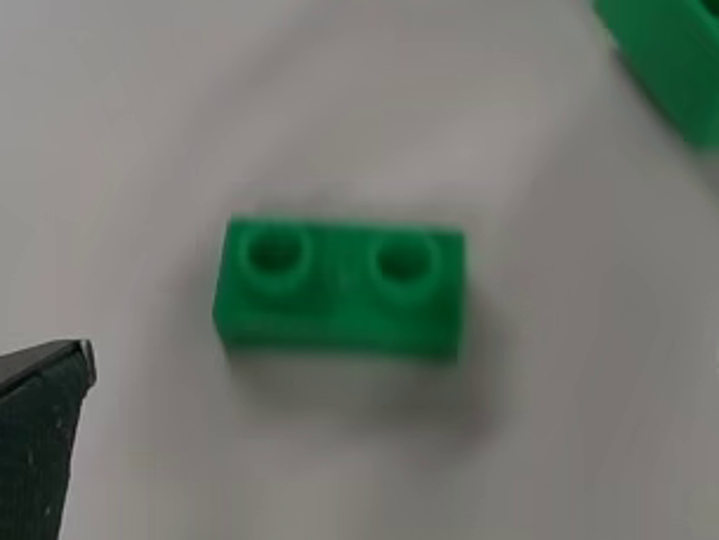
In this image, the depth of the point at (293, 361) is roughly 134mm.
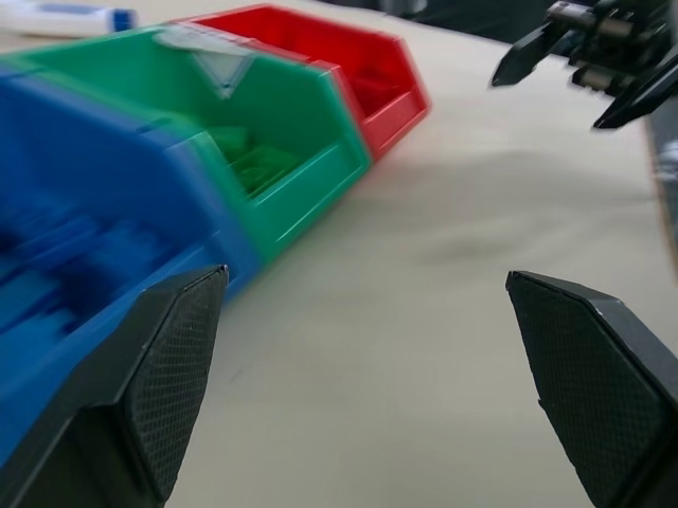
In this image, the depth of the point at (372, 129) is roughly 292mm.
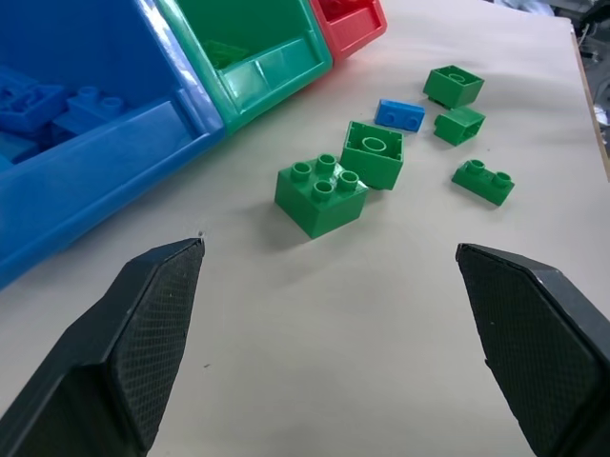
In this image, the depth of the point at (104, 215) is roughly 134mm.
